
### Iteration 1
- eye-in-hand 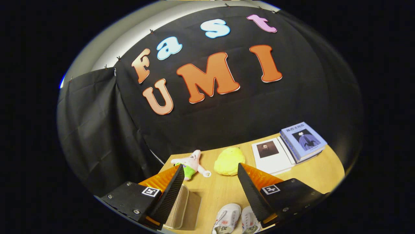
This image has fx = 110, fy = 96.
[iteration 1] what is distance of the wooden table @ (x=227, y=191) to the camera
399 mm

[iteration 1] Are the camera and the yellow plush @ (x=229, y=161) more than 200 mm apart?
yes


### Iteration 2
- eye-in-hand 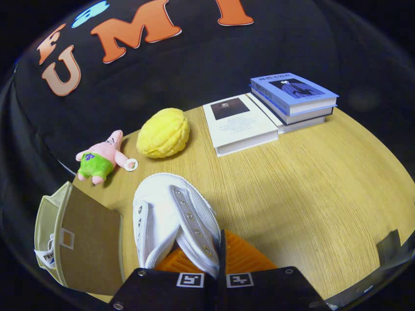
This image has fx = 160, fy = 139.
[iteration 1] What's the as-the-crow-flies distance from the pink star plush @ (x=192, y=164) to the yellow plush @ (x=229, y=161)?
244 mm

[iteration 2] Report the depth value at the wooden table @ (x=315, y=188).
252 mm

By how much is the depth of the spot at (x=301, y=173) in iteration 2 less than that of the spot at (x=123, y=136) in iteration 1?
490 mm

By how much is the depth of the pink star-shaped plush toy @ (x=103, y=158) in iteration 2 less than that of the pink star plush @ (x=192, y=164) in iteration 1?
146 mm

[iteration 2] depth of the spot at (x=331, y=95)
300 mm

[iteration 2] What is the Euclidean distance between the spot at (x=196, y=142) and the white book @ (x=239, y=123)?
140 mm

